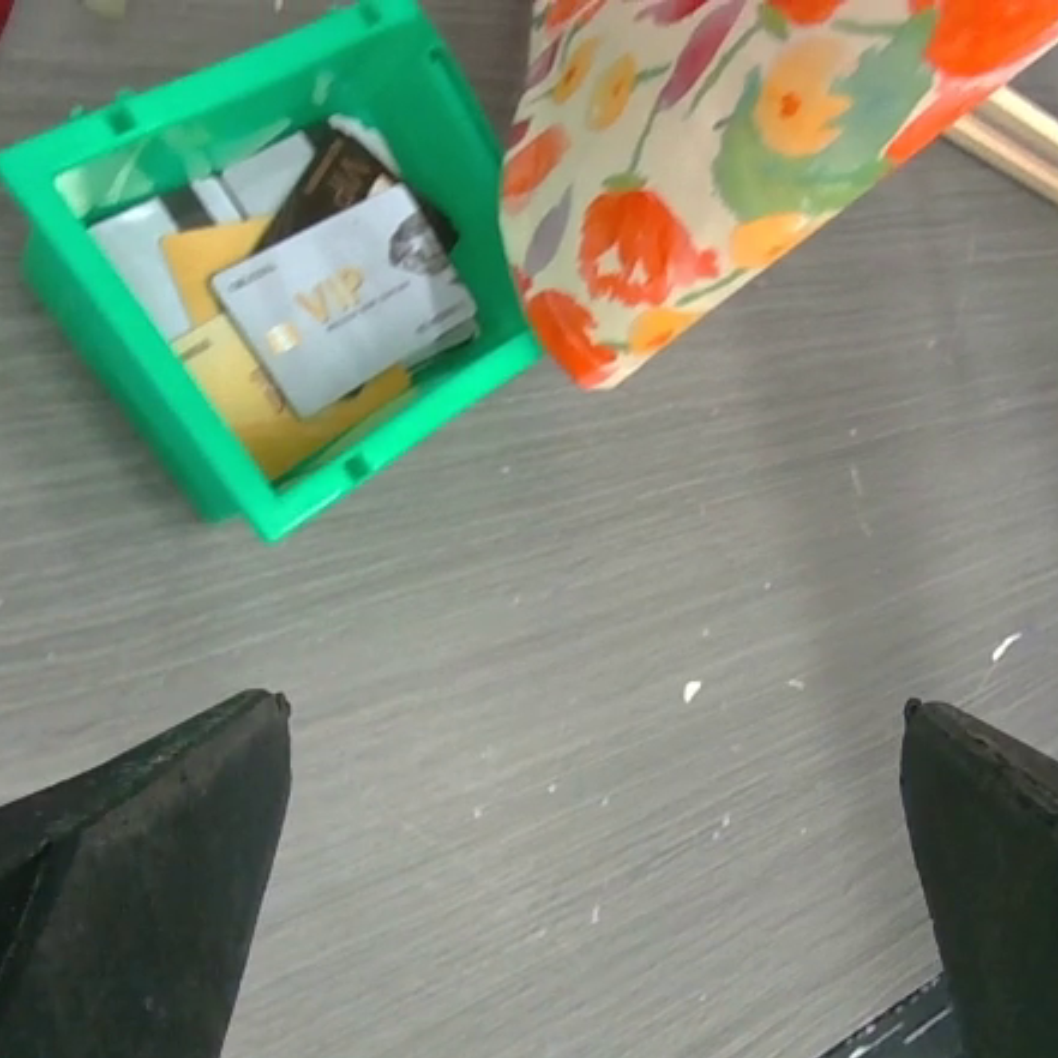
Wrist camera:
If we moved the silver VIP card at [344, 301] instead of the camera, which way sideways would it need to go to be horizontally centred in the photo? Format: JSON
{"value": "right"}
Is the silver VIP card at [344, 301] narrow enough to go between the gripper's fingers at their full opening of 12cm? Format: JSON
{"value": true}
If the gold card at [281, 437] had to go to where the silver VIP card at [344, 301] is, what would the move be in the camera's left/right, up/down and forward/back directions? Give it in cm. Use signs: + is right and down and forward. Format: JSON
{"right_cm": 1.8, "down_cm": -5.0, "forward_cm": 1.3}
